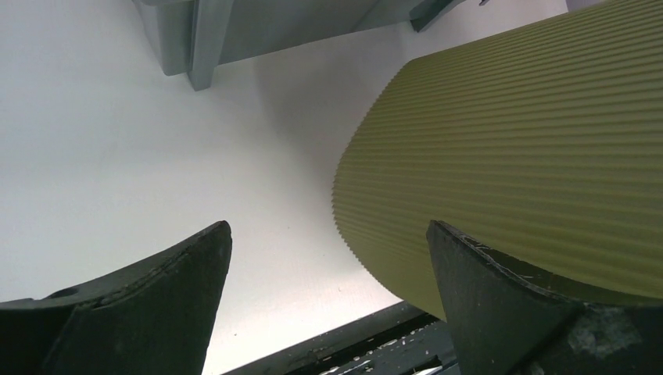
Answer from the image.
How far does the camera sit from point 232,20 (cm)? 27.6 centimetres
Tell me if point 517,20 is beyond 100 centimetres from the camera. Nope
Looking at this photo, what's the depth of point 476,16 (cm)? 54.3 centimetres
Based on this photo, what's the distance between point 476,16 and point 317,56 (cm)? 31.0 centimetres
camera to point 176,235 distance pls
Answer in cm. 32.0 centimetres
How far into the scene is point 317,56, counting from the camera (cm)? 41.0 centimetres
